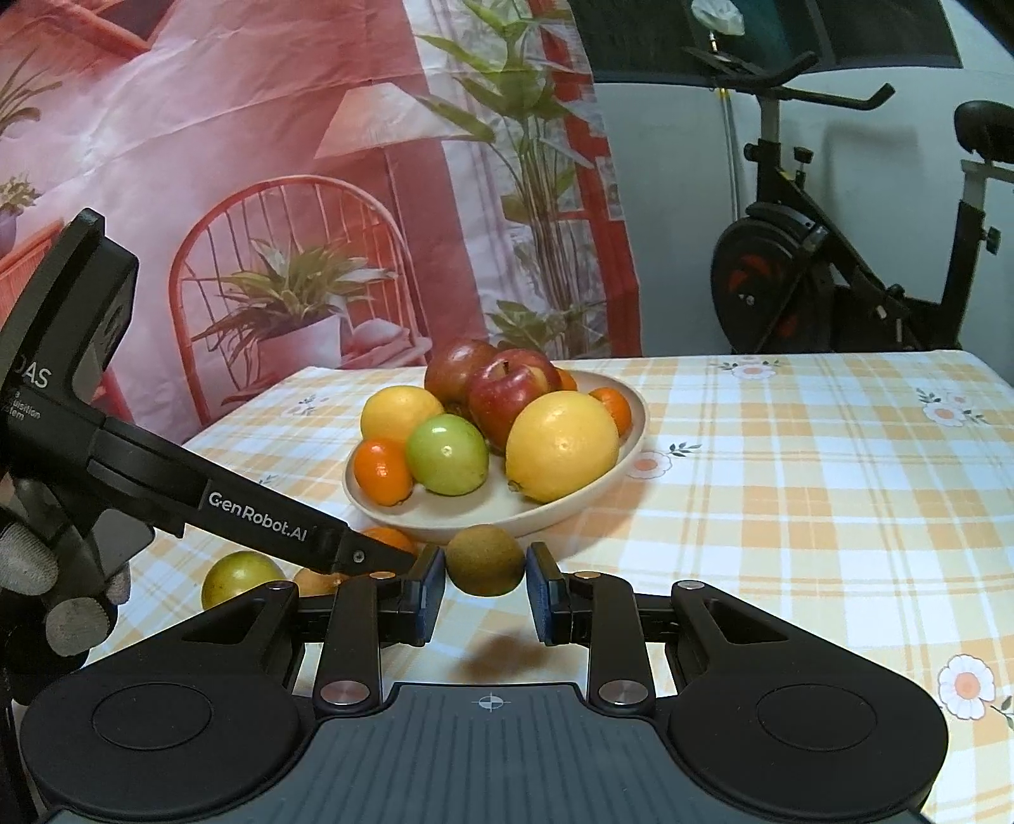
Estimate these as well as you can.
Q: Which object would measure longer with a ruler, the tangerine at pixel (381, 473) or the yellowish fruit at pixel (564, 438)?
A: The yellowish fruit.
Q: Which direction, right or left, gets the tangerine at pixel (381, 473) over to the yellowish fruit at pixel (564, 438)?
A: Right.
Q: Using the bowl at pixel (424, 510) as the baseline, is the kiwi at pixel (483, 559) farther from the camera or closer to it?
A: Closer.
Q: Please state how far the bowl at pixel (424, 510) has to travel left/right, up/down and forward/back, in directions relative to the camera, to get to the tangerine at pixel (381, 473).
A: 0.024 m left; 0.022 m up; 0.004 m back.
Q: Would a robot that picked up the yellowish fruit at pixel (564, 438) and carried it to the kiwi at pixel (483, 559) need to move it farther from the camera or closer to the camera?
A: Closer.
